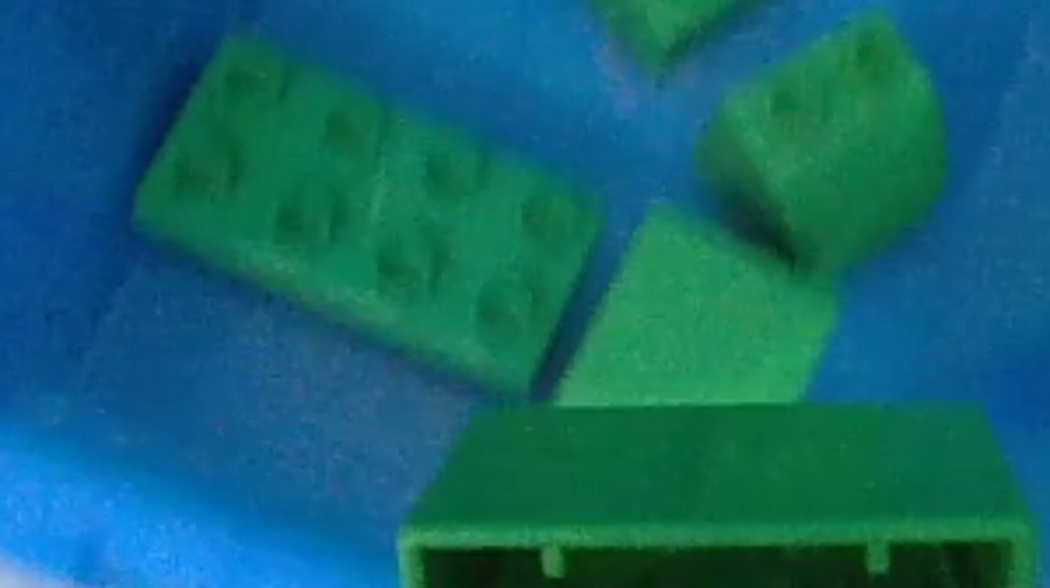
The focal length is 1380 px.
**Dragging the green studded plastic brick at (288, 176) to the right in the image: away from the centre or toward the centre?**
Toward the centre.

**Which side of the image, right or left, is farther from the small green brick at (827, 141)?**
Left.

**From the camera's view, is it untrue that the small green brick at (827, 141) is not to the left of the green studded plastic brick at (288, 176)?**
No.

